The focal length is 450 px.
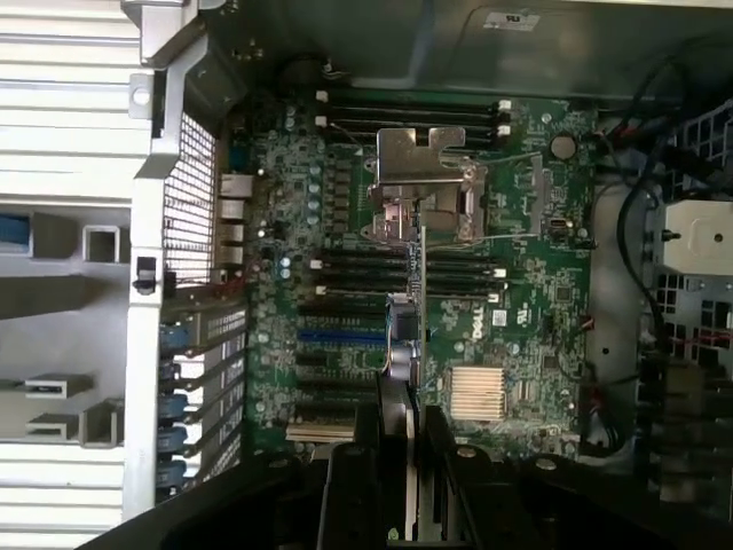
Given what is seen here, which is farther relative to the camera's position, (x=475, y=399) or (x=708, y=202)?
(x=475, y=399)

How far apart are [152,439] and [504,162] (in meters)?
0.318

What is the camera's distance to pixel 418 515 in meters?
0.127

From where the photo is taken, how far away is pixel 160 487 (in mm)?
257

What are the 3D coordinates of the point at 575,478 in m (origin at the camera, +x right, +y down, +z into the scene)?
(0.044, 0.042, 0.094)

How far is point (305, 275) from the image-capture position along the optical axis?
0.377 meters

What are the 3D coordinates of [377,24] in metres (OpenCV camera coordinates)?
(0.007, -0.160, 0.280)

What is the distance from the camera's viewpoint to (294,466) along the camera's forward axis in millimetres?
98

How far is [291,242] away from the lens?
0.377 m

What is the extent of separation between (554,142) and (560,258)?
9.5 cm

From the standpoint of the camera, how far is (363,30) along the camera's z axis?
0.289 meters

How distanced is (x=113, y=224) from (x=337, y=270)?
201 mm

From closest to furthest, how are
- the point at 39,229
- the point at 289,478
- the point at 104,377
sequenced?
the point at 289,478 < the point at 39,229 < the point at 104,377

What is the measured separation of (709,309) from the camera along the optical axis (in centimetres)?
31.6

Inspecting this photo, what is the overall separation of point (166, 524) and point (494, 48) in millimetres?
320

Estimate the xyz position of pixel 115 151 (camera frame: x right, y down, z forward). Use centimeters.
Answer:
(-22.2, -11.4, 39.6)

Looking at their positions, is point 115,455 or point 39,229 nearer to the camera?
point 39,229

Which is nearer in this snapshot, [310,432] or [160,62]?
[160,62]

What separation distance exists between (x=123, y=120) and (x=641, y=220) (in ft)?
1.509

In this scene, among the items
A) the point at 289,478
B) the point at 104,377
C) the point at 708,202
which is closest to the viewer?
the point at 289,478

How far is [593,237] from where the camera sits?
1.181ft

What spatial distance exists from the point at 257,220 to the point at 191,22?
168mm

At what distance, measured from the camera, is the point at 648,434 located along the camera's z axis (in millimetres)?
320
